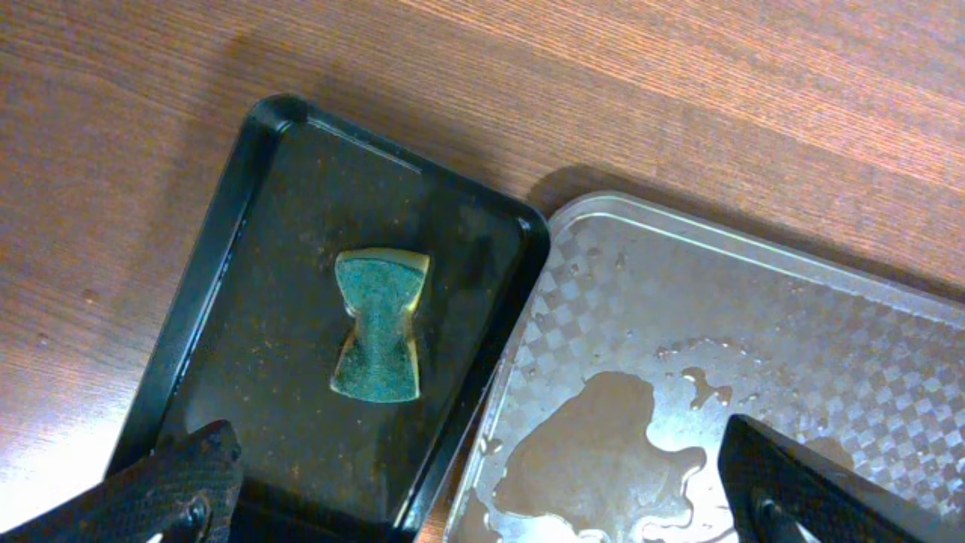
How much space is there between your fingertips and the sponge at pixel (380, 273)? (Unit: centimeters) 20.6 cm
sideways move needed to align with the dark tray at pixel (326, 193)? (Unit: centimeters) 10.2 cm to the left
Could you estimate how far the dark tray at pixel (326, 193) is from the camera? (Unit: centimeters) 31.3 cm
